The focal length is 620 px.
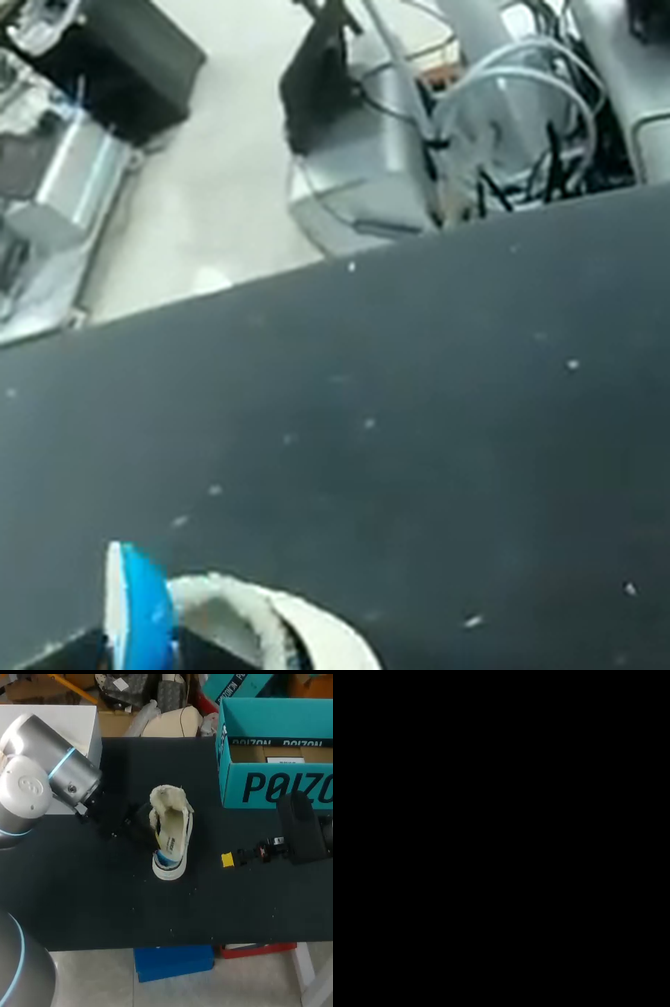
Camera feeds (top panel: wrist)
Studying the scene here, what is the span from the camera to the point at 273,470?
216mm

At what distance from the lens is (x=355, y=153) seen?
3.205 feet

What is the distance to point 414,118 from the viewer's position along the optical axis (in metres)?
0.97

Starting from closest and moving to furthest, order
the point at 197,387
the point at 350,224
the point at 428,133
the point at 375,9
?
the point at 197,387 → the point at 375,9 → the point at 428,133 → the point at 350,224

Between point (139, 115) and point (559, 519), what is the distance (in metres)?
2.16

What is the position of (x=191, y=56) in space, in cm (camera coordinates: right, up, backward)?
(-47.5, 107.8, -217.2)

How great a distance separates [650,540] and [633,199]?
111mm

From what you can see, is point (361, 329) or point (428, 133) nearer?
point (361, 329)

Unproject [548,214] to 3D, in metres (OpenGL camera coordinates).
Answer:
(0.079, 0.043, -0.212)

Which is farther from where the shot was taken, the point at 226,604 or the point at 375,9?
the point at 375,9

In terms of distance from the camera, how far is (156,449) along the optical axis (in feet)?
0.82

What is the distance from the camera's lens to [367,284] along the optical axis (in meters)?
0.24

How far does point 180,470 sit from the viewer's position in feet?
0.78

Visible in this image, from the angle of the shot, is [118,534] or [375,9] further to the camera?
[375,9]

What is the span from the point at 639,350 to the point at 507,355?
44 mm

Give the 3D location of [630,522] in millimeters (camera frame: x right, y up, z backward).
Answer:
(83, -45, -149)

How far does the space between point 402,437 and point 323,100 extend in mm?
918

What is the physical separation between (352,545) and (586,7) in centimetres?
103.5

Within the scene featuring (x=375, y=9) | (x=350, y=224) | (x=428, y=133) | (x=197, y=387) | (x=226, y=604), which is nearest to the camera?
(x=226, y=604)

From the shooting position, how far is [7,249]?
2.06 meters

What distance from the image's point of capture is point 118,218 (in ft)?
6.46

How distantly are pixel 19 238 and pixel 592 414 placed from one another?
2311mm

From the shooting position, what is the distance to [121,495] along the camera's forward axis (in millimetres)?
247
